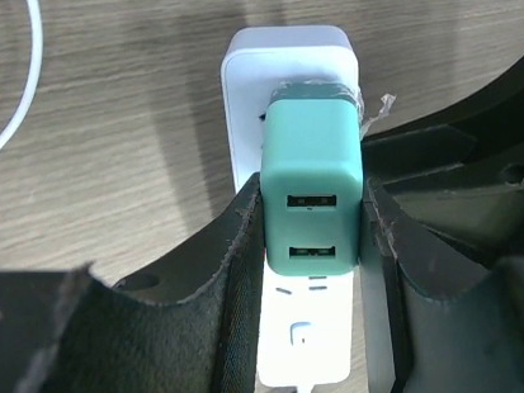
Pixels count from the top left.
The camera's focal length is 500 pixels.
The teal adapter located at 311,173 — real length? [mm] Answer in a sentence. At full length, the teal adapter located at 311,173 measures close to 57 millimeters.
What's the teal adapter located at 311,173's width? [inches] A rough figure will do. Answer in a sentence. The width across the teal adapter located at 311,173 works out to 1 inch.
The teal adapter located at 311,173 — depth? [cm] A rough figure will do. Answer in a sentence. Seen from the camera, the teal adapter located at 311,173 lies at a depth of 12 centimeters.
